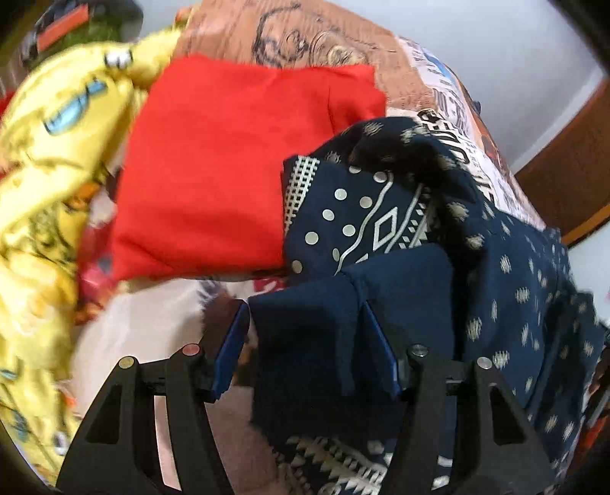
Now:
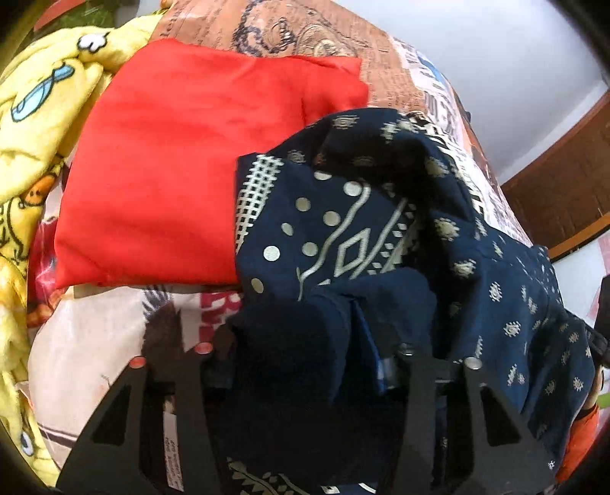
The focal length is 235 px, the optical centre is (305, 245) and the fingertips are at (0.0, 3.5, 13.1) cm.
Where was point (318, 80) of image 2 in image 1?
[341, 90]
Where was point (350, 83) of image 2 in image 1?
[369, 92]
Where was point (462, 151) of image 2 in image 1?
[472, 143]
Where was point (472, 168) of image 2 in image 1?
[482, 158]
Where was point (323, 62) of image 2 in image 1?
[342, 72]
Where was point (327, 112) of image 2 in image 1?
[354, 120]
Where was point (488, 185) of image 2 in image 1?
[498, 173]
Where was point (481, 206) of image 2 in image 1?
[490, 192]
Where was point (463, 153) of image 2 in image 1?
[472, 145]
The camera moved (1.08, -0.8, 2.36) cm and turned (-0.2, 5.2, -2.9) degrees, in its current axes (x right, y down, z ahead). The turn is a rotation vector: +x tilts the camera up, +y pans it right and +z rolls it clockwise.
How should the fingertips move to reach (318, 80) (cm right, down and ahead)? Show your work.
Match in image 1: (341, 90)
Lens distortion: too large to triangulate
Depth ≈ 14.5 cm
Right of the camera ≈ 1.0 cm
Down from the camera ≈ -12.6 cm
Offset = (right, down, depth) - fingertips = (1.0, -12.6, 14.5) - (0.0, 3.5, 13.1) = (1.0, -16.1, 1.4) cm
Between the fingers? no
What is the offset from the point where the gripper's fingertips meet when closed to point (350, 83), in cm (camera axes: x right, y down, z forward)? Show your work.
Match in image 1: (369, 92)
Lens distortion: too large to triangulate
Depth ≈ 13.8 cm
Right of the camera ≈ 3.3 cm
Down from the camera ≈ -11.7 cm
Offset = (right, down, depth) - fingertips = (3.3, -11.7, 13.8) - (0.0, 3.5, 13.1) = (3.3, -15.2, 0.7) cm
Between the fingers? no
